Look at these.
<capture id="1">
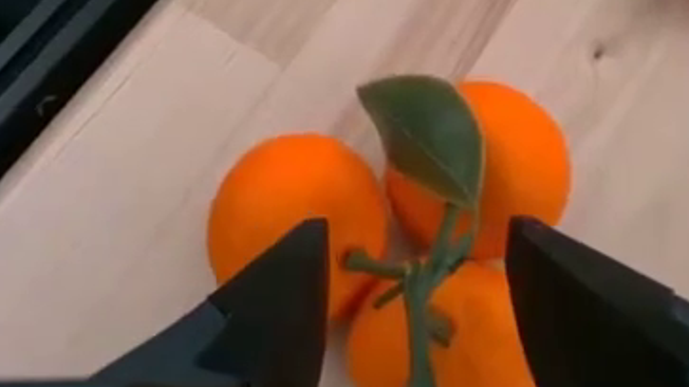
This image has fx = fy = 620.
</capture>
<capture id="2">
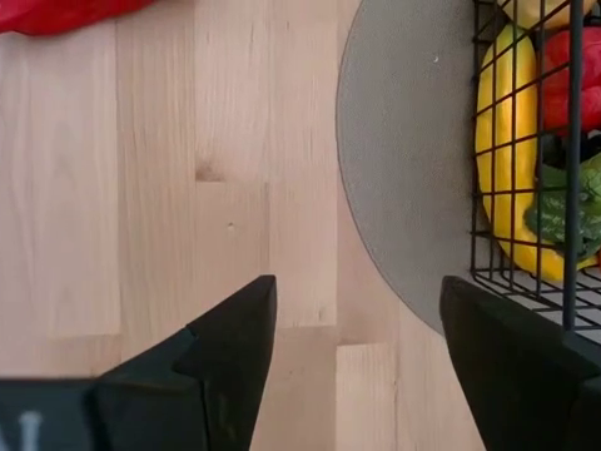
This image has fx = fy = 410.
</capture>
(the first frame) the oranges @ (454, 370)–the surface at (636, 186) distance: 86 millimeters
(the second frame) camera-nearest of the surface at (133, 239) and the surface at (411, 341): the surface at (133, 239)
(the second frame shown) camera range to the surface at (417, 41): 287 millimeters
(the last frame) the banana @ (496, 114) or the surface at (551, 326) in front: the surface at (551, 326)
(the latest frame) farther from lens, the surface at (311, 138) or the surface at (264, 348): the surface at (311, 138)
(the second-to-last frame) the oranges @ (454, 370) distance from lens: 117 millimeters
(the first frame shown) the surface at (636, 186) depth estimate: 168 millimeters
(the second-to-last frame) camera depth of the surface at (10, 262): 171 millimeters
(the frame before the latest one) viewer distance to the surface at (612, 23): 182 millimeters
